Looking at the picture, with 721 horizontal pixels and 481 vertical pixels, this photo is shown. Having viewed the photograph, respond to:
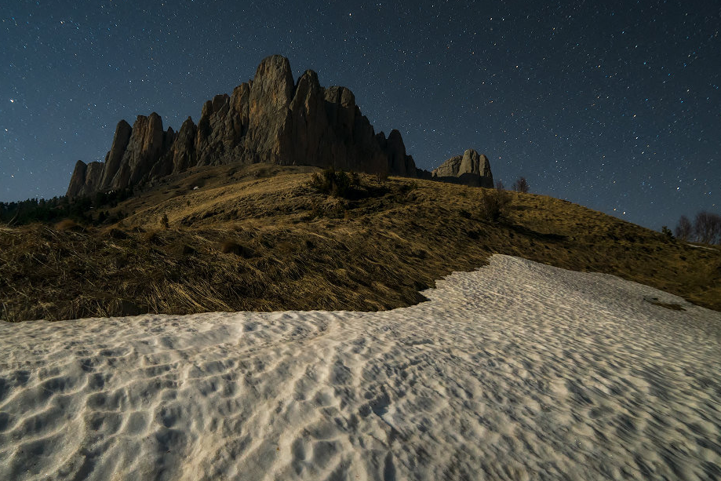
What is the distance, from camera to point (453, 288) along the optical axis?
9374mm

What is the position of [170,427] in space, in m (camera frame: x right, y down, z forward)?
(-1.49, 1.45, 2.42)

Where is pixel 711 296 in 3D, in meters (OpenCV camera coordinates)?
(12.14, 1.98, 13.68)

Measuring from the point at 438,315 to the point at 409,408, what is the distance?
3.75 meters

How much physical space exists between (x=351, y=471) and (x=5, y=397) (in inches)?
110

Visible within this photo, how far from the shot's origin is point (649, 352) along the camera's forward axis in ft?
20.1

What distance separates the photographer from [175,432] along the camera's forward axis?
7.78 ft

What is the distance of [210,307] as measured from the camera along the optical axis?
210 inches

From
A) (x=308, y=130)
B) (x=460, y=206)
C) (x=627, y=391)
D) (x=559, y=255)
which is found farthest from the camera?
(x=308, y=130)

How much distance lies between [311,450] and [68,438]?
174 cm

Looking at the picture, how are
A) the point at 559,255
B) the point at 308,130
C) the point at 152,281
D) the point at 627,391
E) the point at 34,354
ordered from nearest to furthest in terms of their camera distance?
the point at 34,354 → the point at 627,391 → the point at 152,281 → the point at 559,255 → the point at 308,130

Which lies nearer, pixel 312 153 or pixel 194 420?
pixel 194 420

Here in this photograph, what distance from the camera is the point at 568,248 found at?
17710 millimetres

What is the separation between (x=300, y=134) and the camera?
67.6m

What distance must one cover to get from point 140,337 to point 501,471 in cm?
390

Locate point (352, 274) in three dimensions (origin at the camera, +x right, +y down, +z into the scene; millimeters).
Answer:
(-281, 833, 8368)

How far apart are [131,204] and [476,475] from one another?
134 feet

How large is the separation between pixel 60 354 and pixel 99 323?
114 cm

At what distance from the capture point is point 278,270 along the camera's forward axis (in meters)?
7.30

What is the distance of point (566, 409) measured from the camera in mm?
3666

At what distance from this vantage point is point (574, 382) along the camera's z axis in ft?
14.3

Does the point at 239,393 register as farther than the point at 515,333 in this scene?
No
